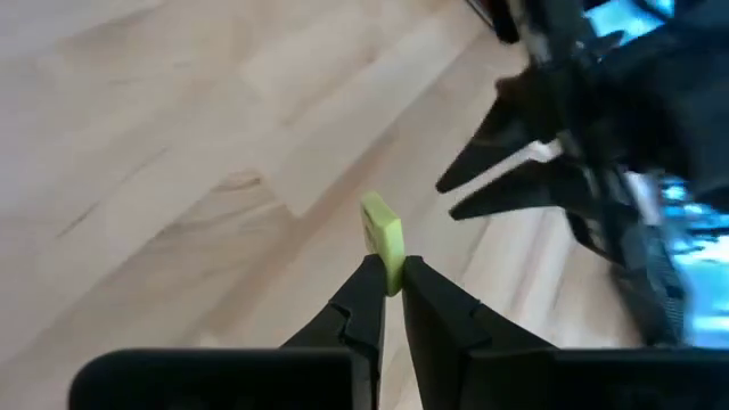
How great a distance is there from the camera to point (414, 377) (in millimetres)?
260

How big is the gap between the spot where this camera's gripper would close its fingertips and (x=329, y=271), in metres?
0.128

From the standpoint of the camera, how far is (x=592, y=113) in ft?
0.624

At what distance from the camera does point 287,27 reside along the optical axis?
24.3 cm

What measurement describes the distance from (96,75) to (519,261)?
36.2cm

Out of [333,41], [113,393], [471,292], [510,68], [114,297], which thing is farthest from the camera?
[510,68]

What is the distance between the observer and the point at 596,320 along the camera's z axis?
1.475 feet

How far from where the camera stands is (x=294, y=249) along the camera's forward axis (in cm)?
21.9

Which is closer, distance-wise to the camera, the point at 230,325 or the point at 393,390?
the point at 230,325

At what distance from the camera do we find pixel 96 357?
6.09 inches

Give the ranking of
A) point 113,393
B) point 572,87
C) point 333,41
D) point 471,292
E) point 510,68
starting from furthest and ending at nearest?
point 510,68 > point 471,292 > point 333,41 > point 572,87 > point 113,393

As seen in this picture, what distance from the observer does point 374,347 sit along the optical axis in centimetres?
6.1

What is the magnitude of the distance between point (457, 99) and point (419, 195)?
115 mm

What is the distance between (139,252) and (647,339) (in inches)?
26.20

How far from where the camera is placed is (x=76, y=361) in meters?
0.151

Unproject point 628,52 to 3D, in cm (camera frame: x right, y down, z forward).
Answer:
(13.1, -7.6, 17.9)

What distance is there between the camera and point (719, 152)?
0.521ft

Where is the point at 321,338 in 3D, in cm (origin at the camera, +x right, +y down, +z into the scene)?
(-0.7, 2.2, 6.1)

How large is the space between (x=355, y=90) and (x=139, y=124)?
0.479 ft

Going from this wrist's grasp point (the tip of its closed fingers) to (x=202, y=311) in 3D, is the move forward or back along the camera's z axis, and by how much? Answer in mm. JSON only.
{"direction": "forward", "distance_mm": 74}

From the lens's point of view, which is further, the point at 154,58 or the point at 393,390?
the point at 393,390

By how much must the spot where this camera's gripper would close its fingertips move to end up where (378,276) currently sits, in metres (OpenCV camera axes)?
(-0.006, -0.002, -0.019)

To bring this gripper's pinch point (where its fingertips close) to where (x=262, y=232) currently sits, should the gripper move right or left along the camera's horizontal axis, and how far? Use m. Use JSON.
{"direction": "left", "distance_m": 0.066}

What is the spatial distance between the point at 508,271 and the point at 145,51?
33.1cm

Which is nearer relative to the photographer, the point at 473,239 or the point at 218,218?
the point at 218,218

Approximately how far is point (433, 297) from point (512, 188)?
0.165 metres

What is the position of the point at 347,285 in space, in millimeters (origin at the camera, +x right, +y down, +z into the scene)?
(-3, 17, 84)
